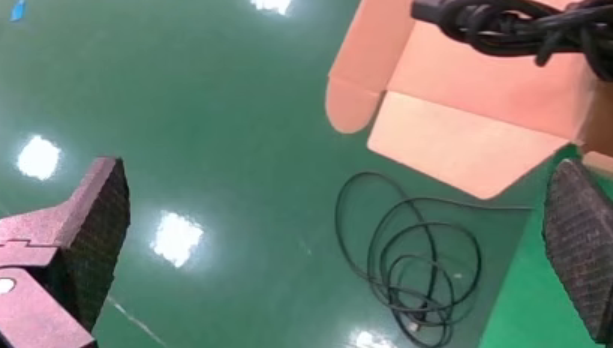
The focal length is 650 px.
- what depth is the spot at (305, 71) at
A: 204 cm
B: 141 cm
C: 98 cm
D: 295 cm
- B
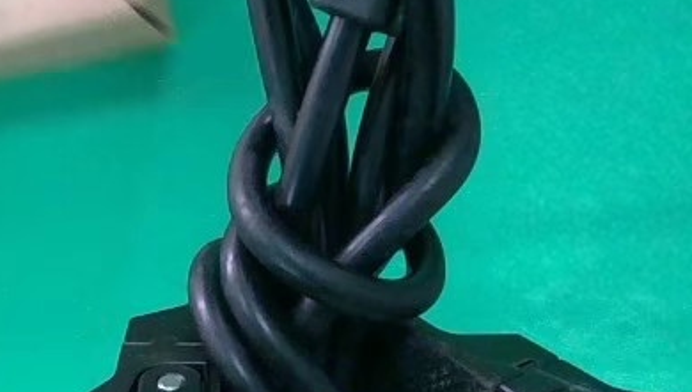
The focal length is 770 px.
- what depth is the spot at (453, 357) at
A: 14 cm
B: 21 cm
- A
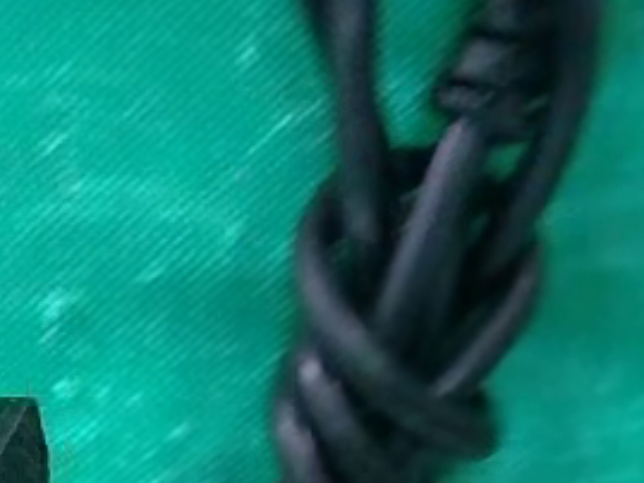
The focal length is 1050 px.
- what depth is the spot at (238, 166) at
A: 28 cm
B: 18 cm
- B
